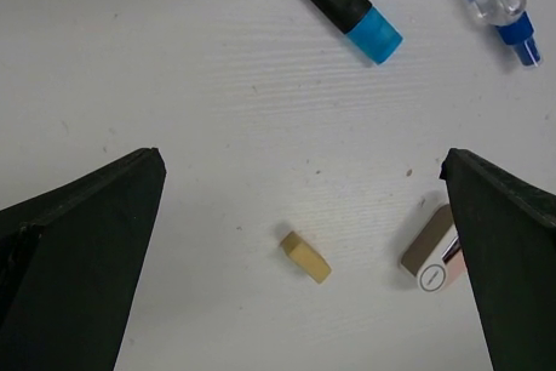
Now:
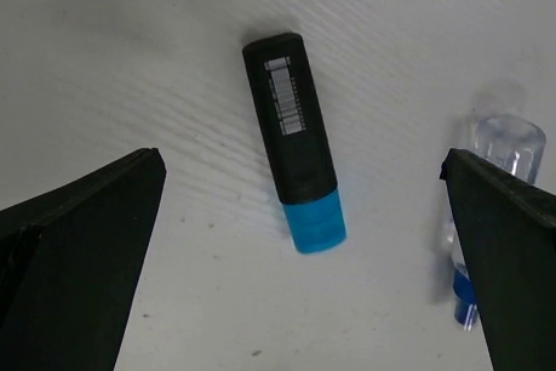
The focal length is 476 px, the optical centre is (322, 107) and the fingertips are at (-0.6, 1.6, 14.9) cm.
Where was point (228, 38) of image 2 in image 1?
out of view
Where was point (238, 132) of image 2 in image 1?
[292, 5]
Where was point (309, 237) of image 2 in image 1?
[378, 46]
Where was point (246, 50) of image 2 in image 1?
out of view
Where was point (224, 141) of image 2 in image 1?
[290, 17]
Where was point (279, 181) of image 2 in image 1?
[334, 18]
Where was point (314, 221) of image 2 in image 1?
[373, 32]
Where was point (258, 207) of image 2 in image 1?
[336, 50]
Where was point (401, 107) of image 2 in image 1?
out of view
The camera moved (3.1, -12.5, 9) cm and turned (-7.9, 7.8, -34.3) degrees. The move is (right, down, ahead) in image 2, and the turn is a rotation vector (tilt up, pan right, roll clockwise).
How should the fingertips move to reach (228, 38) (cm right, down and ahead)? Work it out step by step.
Same point in image 1: out of view, so can't triangulate
Depth by eye ≈ 18.3 cm
Right of the camera = (x - centre x) · depth / focal length = (228 - 322) · 18.3 / 476 = -3.6 cm
Down from the camera = (y - centre y) · depth / focal length = (38 - 107) · 18.3 / 476 = -2.7 cm
From the fingertips = (right, down, depth) - fingertips = (-3.6, -2.7, 18.3) - (-0.6, 1.6, 14.9) = (-3.0, -4.3, 3.4) cm
Between the fingers? no
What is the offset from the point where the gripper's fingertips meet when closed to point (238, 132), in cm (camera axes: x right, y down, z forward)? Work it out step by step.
Same point in image 1: (292, 5)
Lens distortion: small
Without the rotation = (292, 5) rotated by (7.9, -7.8, 34.3) degrees = (313, -82)
Parallax in y = -82 - 132 = -214 px
Pixels from centre = -82 - 107 = -189 px
Depth = (focal length · move down - pixels from centre · move ahead) / parallax = (476 · (-12.5) - (-189) · 9) / (-214) = (-5950 - (-1701)) / (-214) = -4249 / (-214) = 19.9 cm
Right of the camera = (x - centre x) · depth / focal length = (238 - 322) · 19.9 / 476 = -3.5 cm
Down from the camera = (y - centre y) · depth / focal length = (132 - 107) · 19.9 / 476 = 1.0 cm
From the fingertips = (right, down, depth) - fingertips = (-3.5, 1.0, 19.9) - (-0.6, 1.6, 14.9) = (-2.9, -0.6, 5.0) cm
Between the fingers? no
